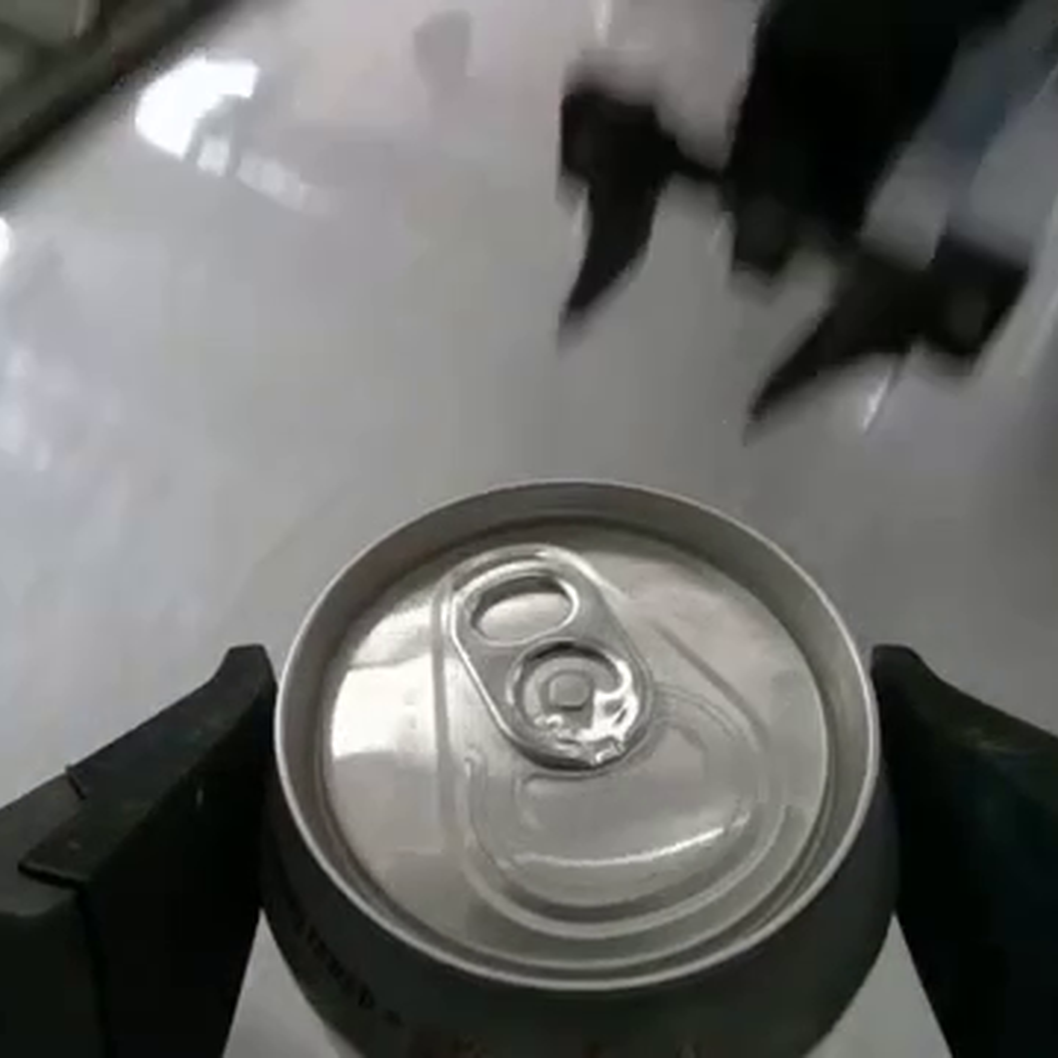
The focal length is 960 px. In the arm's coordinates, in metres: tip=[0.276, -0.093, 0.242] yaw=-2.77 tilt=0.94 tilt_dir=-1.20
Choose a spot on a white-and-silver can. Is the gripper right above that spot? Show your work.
White-and-silver can: at (583, 827)
Going straight down, the gripper lands at: (582, 703)
Gap right in the picture ~ -0.002 m
Gap up in the picture ~ -0.020 m
Picture right, in the arm's axes = (cos(yaw), sin(yaw)) = (cos(-2.77), sin(-2.77)) = (-0.932, -0.363)
Picture up, in the arm's axes = (-sin(yaw), cos(yaw)) = (0.363, -0.932)
Move = gap right * picture right + gap up * picture up = -0.002 * (-0.932, -0.363) + (-0.020) * (0.363, -0.932) = (-0.005, 0.019) m
Target = tip + move = (0.276, -0.093) + (-0.005, 0.019) = (0.271, -0.074) m
Length of the move = sqrt((-0.005)**2 + 0.019**2) = 0.01965 m
Lined up (within 0.02 m)? 0.01965 < 0.02, so yes
